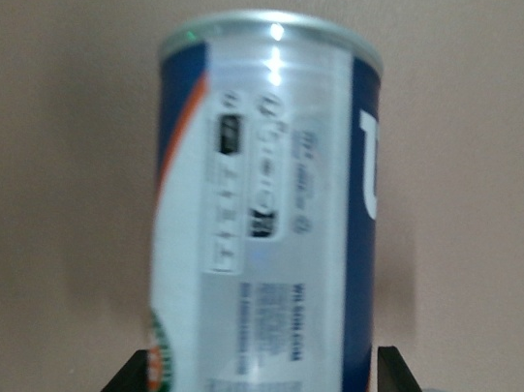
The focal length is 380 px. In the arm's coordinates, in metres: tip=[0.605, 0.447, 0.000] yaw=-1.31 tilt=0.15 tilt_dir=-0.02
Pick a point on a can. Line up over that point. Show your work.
Can: pixel (263, 231)
Spot straight below the gripper: (268, 359)
Offset right in the picture ≈ 0.001 m
Offset up in the picture ≈ 0.056 m
Picture right, in the arm's axes = (cos(yaw), sin(yaw)) = (cos(-1.31), sin(-1.31)) = (0.258, -0.966)
Picture up, in the arm's axes = (-sin(yaw), cos(yaw)) = (0.966, 0.258)
Move = offset right × picture right + offset up × picture up = 0.001 × (0.258, -0.966) + 0.056 × (0.966, 0.258) = (0.054, 0.013) m
Goal = tip + move = (0.605, 0.447) + (0.054, 0.013) = (0.659, 0.460) m
Distance to move = √(0.054² + 0.013²) = 0.056 m
Lined up before the move (within 0.02 m)? 0.056 ≥ 0.02, so no
